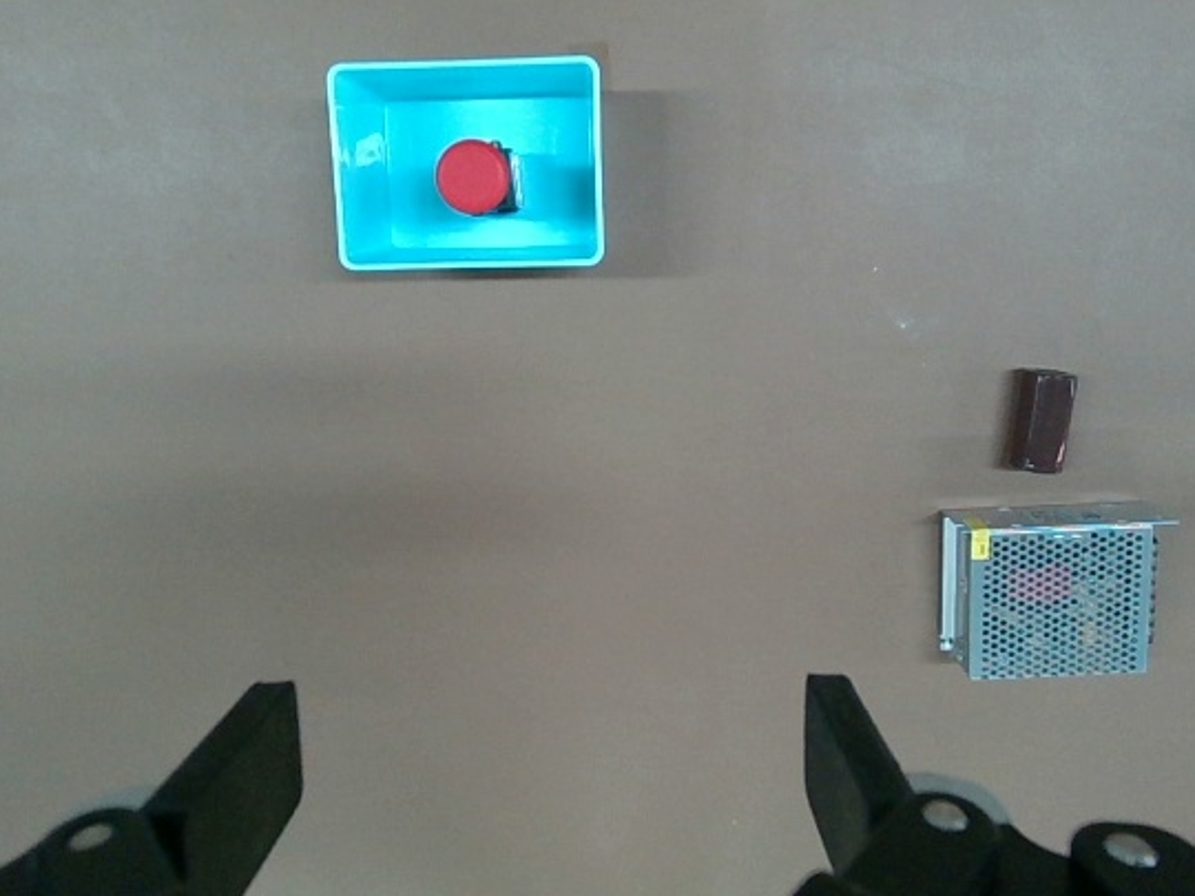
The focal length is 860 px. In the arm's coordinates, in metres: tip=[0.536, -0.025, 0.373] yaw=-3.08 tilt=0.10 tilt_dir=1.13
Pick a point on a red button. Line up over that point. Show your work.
Red button: pixel (474, 167)
Spot straight below the gripper: (624, 365)
Gap right in the image ≈ -0.073 m
Gap up in the image ≈ 0.120 m
Image right, in the arm's axes = (cos(yaw), sin(yaw)) = (cos(-3.08), sin(-3.08)) = (-0.998, -0.062)
Image up, in the arm's axes = (-sin(yaw), cos(yaw)) = (0.062, -0.998)
Move = gap right × image right + gap up × image up = -0.073 × (-0.998, -0.062) + 0.120 × (0.062, -0.998) = (0.080, -0.115) m
New position = tip + move = (0.536, -0.025) + (0.080, -0.115) = (0.616, -0.140) m
Length of the move = √(0.080² + (-0.115)²) = 0.140 m
Lined up before moving (within 0.02 m)? 0.140 ≥ 0.02, so no
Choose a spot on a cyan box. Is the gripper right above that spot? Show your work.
Cyan box: pixel (395, 111)
Spot straight below the gripper: (624, 365)
Gap right in the image ≈ -0.134 m
Gap up in the image ≈ 0.159 m
Image right, in the arm's axes = (cos(yaw), sin(yaw)) = (cos(-3.08), sin(-3.08)) = (-0.998, -0.062)
Image up, in the arm's axes = (-sin(yaw), cos(yaw)) = (0.062, -0.998)
Move = gap right × image right + gap up × image up = -0.134 × (-0.998, -0.062) + 0.159 × (0.062, -0.998) = (0.144, -0.150) m
New position = tip + move = (0.536, -0.025) + (0.144, -0.150) = (0.680, -0.175) m
Length of the move = √(0.144² + (-0.150)²) = 0.208 m
Lined up (within 0.02 m)? 0.208 ≥ 0.02, so no
